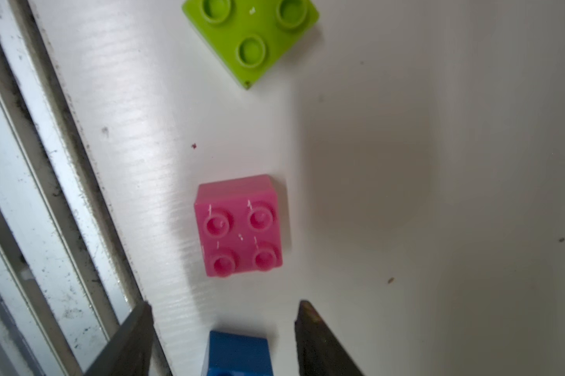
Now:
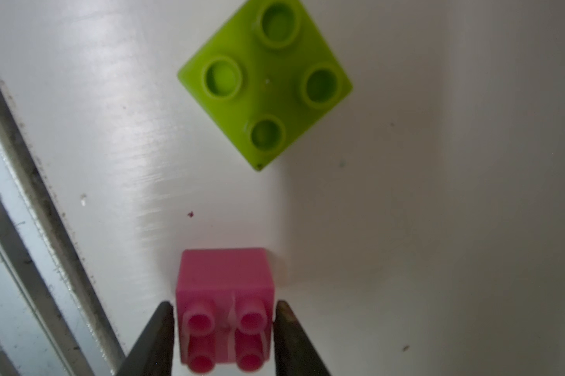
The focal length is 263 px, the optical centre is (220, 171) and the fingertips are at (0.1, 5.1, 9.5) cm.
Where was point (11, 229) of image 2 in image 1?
[45, 159]
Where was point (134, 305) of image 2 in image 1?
[146, 233]
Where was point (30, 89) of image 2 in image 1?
[65, 36]
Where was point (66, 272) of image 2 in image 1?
[88, 198]
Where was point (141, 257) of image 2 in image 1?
[154, 186]
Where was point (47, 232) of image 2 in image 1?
[74, 160]
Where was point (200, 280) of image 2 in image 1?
[214, 195]
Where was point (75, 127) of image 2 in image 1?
[99, 68]
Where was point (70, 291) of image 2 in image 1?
[91, 216]
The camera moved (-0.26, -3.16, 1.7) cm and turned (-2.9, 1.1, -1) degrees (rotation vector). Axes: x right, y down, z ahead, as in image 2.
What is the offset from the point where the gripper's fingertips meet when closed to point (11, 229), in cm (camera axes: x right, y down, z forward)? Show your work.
In image 1: (45, 159)
Lens distortion: small
Without the rotation = (45, 159) rotated by (2.9, -1.1, 1) degrees = (37, 142)
Shift in y = 142 - 229 = -87 px
Pixels from centre = 142 - 171 = -29 px
Depth = (focal length * move down - pixels from centre * move ahead) / shift = (263 * (-3.16) - (-29) * 1.7) / (-87) = (-831.08 - (-49.3)) / (-87) = -781.78 / (-87) = 9.0 cm
Right of the camera = (x - centre x) * depth / focal length = (11 - 220) * 9.0 / 263 = -7.2 cm
Down from the camera = (y - centre y) * depth / focal length = (229 - 171) * 9.0 / 263 = 2.0 cm
Offset = (right, down, depth) - fingertips = (-7.2, 2.0, 9.0) - (0.1, 5.1, 9.5) = (-7.3, -3.1, -0.5) cm
Between the fingers? no
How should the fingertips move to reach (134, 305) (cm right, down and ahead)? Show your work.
In image 1: (146, 233)
Lens distortion: small
Without the rotation = (146, 233) rotated by (2.9, -1.1, 1) degrees = (140, 218)
Shift in y = 218 - 305 = -87 px
Pixels from centre = 218 - 171 = 47 px
Depth = (focal length * move down - pixels from centre * move ahead) / shift = (263 * (-3.16) - 47 * 1.7) / (-87) = (-831.08 - 79.9) / (-87) = -910.98 / (-87) = 10.5 cm
Right of the camera ≈ -3.5 cm
Down from the camera ≈ 5.0 cm
Offset = (right, down, depth) - fingertips = (-3.5, 5.0, 10.5) - (0.1, 5.1, 9.5) = (-3.6, -0.1, 1.0) cm
Between the fingers? maybe
